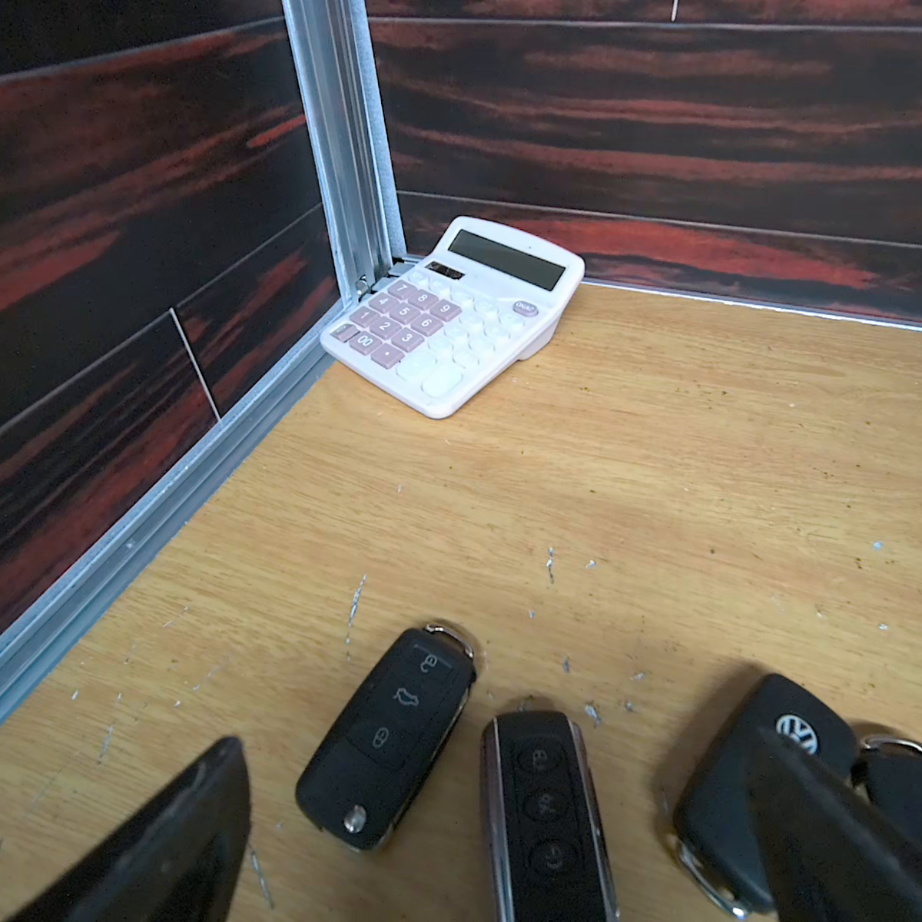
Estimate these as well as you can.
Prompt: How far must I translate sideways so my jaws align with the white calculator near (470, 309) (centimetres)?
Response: left 1.3 cm

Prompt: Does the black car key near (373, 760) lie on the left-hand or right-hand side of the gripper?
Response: left

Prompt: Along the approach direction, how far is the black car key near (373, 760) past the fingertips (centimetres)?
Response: approx. 4.5 cm

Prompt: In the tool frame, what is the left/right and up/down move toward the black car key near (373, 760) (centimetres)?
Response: left 3.8 cm, then down 6.5 cm

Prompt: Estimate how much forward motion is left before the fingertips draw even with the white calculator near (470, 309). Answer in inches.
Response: approx. 11.4 in

